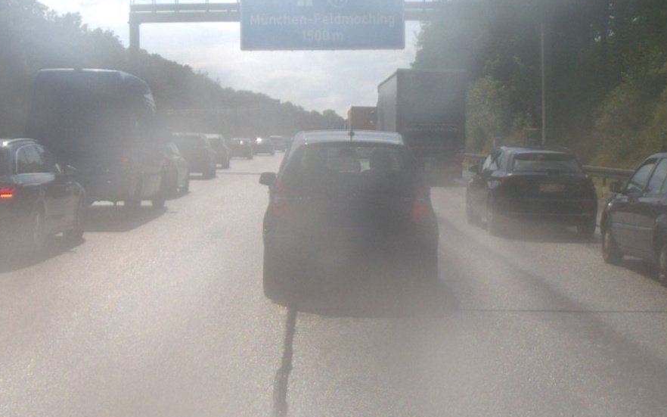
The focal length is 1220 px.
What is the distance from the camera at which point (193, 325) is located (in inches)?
394

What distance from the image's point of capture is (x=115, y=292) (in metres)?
12.3

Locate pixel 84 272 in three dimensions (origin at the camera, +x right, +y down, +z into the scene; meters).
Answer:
(-2.88, 0.69, 14.26)

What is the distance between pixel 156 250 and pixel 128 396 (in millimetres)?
9671

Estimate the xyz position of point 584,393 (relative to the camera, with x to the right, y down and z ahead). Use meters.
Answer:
(1.52, 1.06, 7.40)

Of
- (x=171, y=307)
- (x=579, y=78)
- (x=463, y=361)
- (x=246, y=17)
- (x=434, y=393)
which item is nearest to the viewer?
(x=434, y=393)

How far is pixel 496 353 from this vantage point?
8.89m

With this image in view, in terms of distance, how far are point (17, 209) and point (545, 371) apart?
821 cm

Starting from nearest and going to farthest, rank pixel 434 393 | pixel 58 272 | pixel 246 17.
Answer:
1. pixel 434 393
2. pixel 58 272
3. pixel 246 17

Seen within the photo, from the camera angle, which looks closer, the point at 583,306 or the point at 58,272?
the point at 583,306

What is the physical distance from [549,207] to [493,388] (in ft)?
39.6

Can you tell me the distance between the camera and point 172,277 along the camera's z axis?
44.3 ft

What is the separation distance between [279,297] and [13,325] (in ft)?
9.04

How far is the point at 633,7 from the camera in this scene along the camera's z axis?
2310 inches

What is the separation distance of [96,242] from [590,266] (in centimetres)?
711

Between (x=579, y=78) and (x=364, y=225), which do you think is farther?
(x=579, y=78)

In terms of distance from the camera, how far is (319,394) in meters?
7.42

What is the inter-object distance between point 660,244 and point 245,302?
14.6ft

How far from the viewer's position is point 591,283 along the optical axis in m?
13.3

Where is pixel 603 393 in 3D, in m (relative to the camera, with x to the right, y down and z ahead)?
(1.65, 1.08, 7.49)

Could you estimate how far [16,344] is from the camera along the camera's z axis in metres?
9.02

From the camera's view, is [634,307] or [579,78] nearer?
[634,307]

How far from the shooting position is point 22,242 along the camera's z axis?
14.6m
